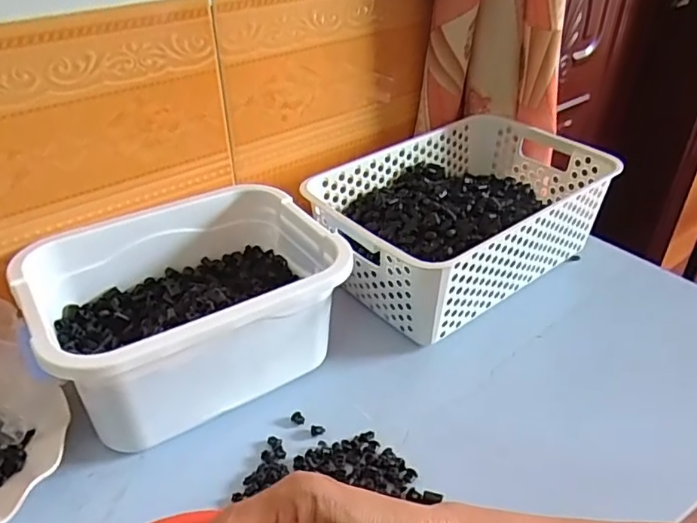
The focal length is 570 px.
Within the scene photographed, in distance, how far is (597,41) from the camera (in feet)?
3.841

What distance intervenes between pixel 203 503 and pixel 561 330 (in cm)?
37.1

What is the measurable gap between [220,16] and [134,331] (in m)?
0.292

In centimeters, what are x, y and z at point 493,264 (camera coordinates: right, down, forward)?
(13.7, 0.3, 53.9)

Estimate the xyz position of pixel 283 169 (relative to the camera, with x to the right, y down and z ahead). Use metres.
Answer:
(-0.072, -0.102, 0.634)

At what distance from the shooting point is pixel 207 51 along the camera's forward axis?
1.701 feet

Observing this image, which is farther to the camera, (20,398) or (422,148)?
(422,148)

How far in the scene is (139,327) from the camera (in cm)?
51.4

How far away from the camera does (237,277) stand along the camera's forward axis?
1.862 ft

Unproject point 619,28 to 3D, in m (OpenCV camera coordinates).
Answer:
(0.577, -0.497, 1.218)

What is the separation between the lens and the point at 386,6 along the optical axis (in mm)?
614

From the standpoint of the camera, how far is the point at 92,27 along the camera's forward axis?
45.5 cm

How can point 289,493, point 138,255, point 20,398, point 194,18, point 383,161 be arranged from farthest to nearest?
point 383,161 > point 138,255 > point 194,18 > point 20,398 > point 289,493

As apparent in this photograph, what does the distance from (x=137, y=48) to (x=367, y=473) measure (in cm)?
39.3

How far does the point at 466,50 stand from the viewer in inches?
25.62

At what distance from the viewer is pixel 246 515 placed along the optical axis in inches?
11.15

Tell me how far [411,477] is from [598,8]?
107.5cm

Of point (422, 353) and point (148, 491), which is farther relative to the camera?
point (422, 353)

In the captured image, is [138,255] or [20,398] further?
[138,255]

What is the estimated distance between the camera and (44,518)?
41.3 centimetres

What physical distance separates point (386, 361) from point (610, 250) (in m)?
0.313

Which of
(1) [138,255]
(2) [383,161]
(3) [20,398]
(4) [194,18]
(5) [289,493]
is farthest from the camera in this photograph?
(2) [383,161]

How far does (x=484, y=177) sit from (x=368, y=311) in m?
0.255
